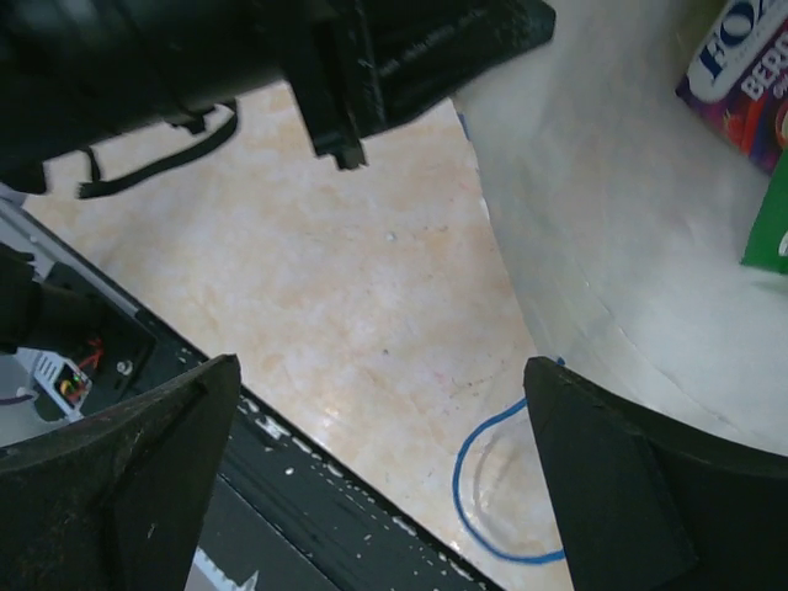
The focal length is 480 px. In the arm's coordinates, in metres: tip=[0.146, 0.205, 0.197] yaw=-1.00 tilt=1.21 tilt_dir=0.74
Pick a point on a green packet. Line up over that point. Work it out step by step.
Green packet: at (767, 245)
Spot straight below the gripper: (501, 410)
Error right in the picture ≈ 0.150 m
Error up in the picture ≈ 0.077 m
Picture right, in the arm's axes = (cos(yaw), sin(yaw)) = (cos(-1.00), sin(-1.00)) = (0.540, -0.841)
Picture up, in the arm's axes = (-sin(yaw), cos(yaw)) = (0.841, 0.540)
Move = error right × picture right + error up × picture up = 0.150 × (0.540, -0.841) + 0.077 × (0.841, 0.540) = (0.146, -0.085) m
New position = tip + move = (0.146, 0.205) + (0.146, -0.085) = (0.292, 0.120) m
Length of the move = √(0.146² + (-0.085)²) = 0.169 m
Lined up to begin with (within 0.02 m)? 0.169 ≥ 0.02, so no
